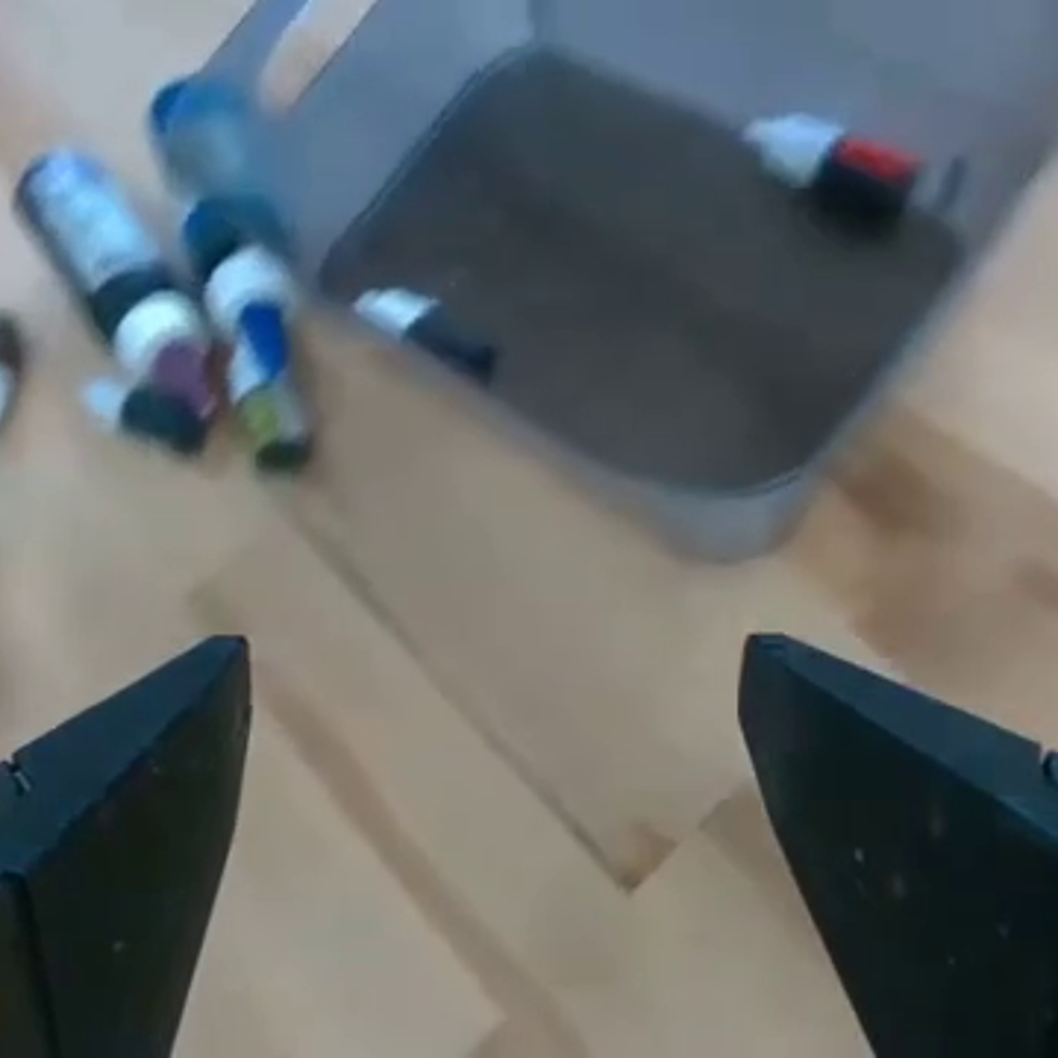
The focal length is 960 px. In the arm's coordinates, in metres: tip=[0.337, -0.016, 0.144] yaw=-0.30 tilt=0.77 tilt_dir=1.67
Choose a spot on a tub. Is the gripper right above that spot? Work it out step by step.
Tub: pixel (727, 295)
Going straight down, the gripper lands at: (685, 787)
Offset right in the image ≈ 0.025 m
Offset up in the image ≈ 0.140 m
Image right, in the arm's axes = (cos(yaw), sin(yaw)) = (cos(-0.30), sin(-0.30)) = (0.955, -0.296)
Image up, in the arm's axes = (-sin(yaw), cos(yaw)) = (0.296, 0.955)
Move = offset right * image right + offset up * image up = 0.025 * (0.955, -0.296) + 0.140 * (0.296, 0.955) = (0.065, 0.126) m
Target = tip + move = (0.337, -0.016) + (0.065, 0.126) = (0.402, 0.110) m
Length of the move = sqrt(0.065^2 + 0.126^2) = 0.142 m
Lined up (within 0.02 m)? 0.142 >= 0.02, so no
